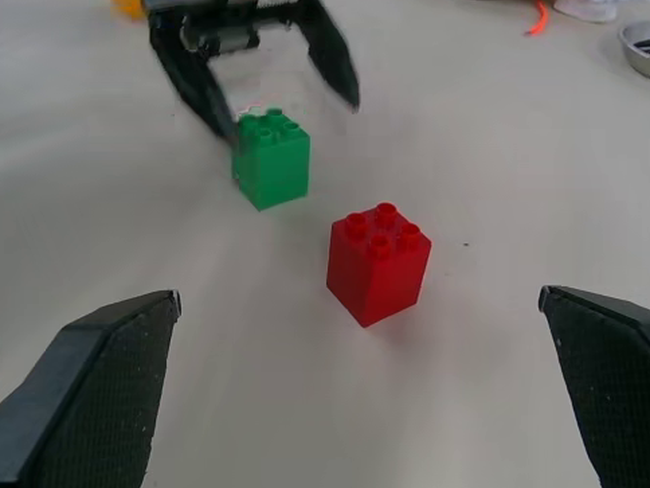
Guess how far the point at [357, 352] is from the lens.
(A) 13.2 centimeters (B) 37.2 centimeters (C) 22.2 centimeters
(C)
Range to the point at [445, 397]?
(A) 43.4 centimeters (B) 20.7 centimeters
(B)
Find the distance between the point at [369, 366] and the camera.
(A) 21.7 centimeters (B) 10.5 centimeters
(A)
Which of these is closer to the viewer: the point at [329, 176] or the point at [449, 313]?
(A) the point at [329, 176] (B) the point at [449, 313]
(B)
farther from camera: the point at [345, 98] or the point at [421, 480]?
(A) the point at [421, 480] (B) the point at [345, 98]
(B)
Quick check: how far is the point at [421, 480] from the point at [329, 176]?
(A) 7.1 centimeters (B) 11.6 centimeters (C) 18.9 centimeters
(C)
